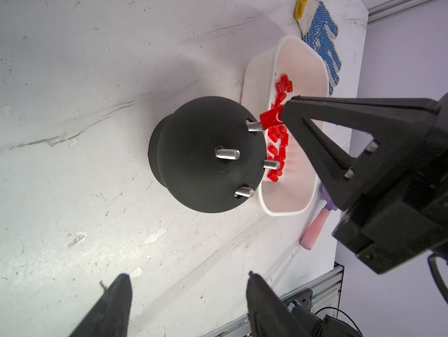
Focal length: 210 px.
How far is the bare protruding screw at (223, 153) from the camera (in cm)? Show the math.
Actual span ≈ 2.0 cm
Opposite edges: (215, 153), (239, 154)
Apparent span = √((239 − 215)² + (154 − 153)²) = 24 px
Depth = focal length × actual span / apparent span = 210 × 2.0 / 24 = 17.5 cm
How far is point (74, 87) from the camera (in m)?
0.207
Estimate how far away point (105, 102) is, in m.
0.225
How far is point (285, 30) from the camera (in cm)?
38.9
